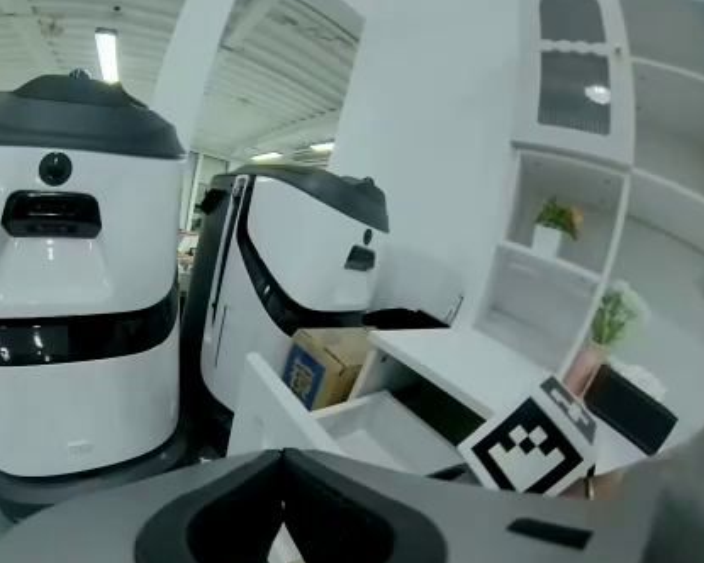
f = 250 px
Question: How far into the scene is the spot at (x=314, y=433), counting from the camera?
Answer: around 6.9 inches

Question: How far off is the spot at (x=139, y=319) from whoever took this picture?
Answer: around 15.1 inches

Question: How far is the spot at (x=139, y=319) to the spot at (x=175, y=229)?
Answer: around 8.2 inches

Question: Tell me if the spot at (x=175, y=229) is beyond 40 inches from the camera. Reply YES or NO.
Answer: NO

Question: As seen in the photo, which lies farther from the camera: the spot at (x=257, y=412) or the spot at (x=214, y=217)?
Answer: the spot at (x=214, y=217)

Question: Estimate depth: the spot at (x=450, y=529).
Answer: around 1.8 inches

